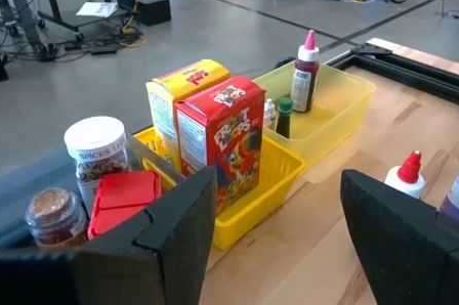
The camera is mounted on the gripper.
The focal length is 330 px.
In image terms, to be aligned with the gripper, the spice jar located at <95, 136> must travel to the right.
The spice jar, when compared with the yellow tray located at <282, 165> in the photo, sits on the left.
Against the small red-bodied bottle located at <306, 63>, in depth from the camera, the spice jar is closer.
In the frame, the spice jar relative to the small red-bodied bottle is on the left.
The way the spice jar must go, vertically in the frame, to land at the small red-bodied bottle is up.
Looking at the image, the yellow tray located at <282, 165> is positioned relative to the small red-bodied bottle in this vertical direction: down.
